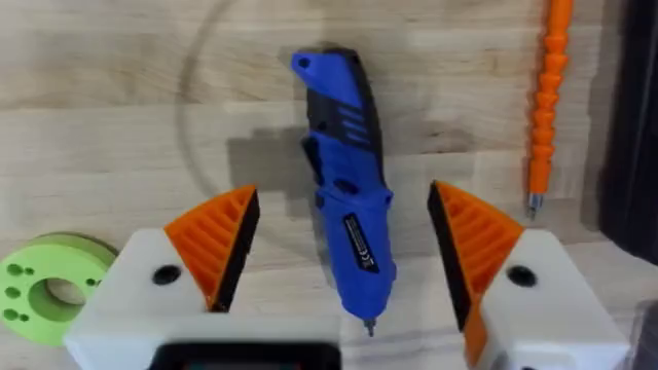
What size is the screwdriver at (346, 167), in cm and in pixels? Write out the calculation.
Actual size ≈ 19.5 cm
Opposite edges: (324, 50), (376, 317)
Size in pixels = √((376 − 324)² + (317 − 50)²) = 272 px
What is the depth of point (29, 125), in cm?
25.2
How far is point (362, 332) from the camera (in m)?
0.34
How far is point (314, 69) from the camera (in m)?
0.23
